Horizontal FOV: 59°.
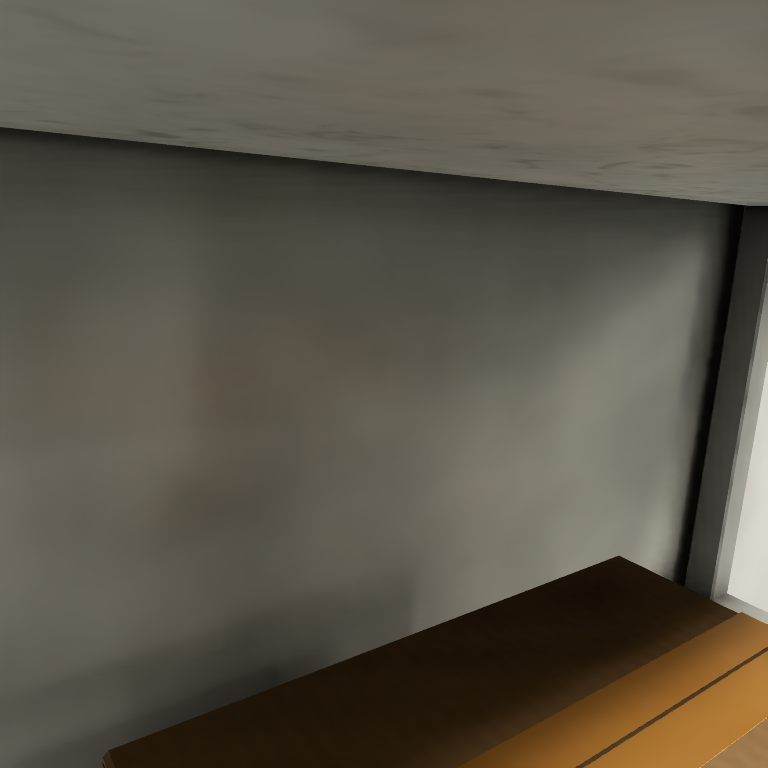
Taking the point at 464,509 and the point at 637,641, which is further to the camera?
the point at 464,509

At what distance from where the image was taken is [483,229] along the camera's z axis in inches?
17.47

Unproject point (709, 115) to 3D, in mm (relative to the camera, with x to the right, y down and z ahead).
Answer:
(84, -69, 176)

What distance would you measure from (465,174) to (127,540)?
275mm

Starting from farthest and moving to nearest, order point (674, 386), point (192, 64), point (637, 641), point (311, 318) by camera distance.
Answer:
point (674, 386), point (311, 318), point (637, 641), point (192, 64)

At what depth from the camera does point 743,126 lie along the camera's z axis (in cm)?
19.0

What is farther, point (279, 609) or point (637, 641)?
point (279, 609)

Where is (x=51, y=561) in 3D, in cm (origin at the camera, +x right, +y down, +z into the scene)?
(-16.1, 8.6, 33.0)

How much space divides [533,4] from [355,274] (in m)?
0.301

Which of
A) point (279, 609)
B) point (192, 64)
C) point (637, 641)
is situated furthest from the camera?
point (279, 609)

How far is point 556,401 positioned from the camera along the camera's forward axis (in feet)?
1.716

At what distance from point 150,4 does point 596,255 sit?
45.6 cm

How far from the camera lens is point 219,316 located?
1.157 ft

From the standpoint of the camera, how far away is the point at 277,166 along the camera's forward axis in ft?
1.160

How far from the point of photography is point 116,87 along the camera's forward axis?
0.174 meters

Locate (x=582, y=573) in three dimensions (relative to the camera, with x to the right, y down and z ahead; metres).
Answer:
(0.114, 0.108, 0.389)

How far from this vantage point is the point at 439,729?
26.3 centimetres

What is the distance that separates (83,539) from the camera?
1.104 ft

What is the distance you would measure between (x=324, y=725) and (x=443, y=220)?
11.42 inches

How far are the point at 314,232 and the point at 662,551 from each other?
0.491 m

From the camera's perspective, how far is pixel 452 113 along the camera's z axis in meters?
0.190

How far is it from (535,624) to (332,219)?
0.782 feet

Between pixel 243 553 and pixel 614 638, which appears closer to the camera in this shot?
pixel 614 638
